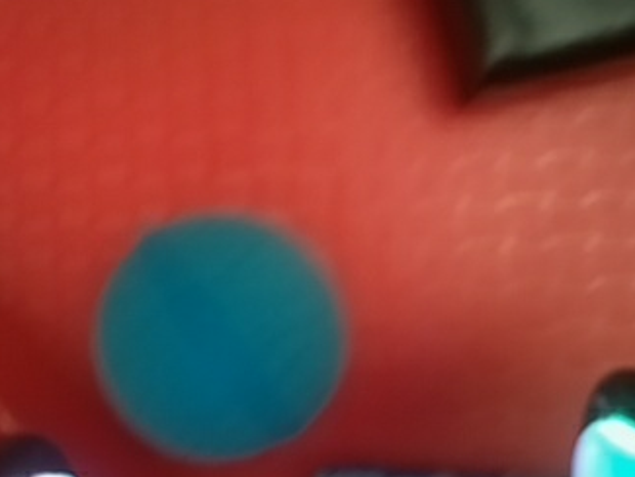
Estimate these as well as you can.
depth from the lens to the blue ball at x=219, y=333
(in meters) around 0.121 meters
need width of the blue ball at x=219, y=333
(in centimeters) around 4.7 centimeters
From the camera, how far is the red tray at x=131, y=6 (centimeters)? around 12.7 centimeters
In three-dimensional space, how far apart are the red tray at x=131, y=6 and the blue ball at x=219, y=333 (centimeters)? around 6.7 centimeters
